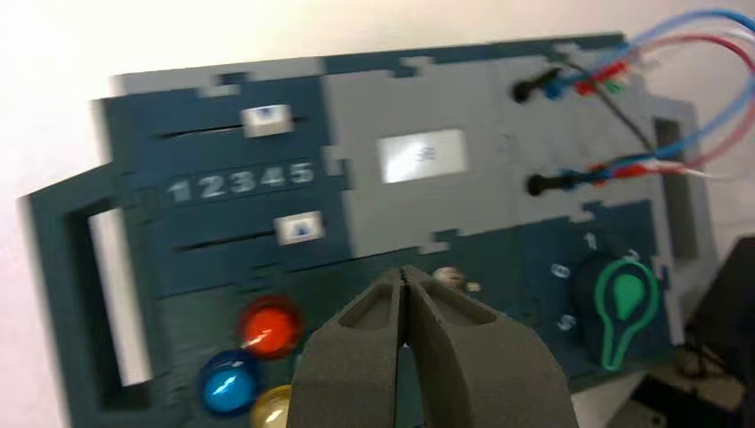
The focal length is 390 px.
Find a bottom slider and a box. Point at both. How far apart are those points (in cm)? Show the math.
Bottom slider: pixel (299, 229), depth ≈ 19.7 cm
Box: pixel (419, 115), depth ≈ 21.4 cm
Offset across the image ≈ 8.9 cm
Depth offset = 21.4 - 19.7 = 1.7 cm
Total distance = √(offset across the image² + depth offset²) = √(8.9² + 1.7²) = 9.1 cm
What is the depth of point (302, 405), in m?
0.07
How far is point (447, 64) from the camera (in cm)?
21.8
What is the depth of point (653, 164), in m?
0.22
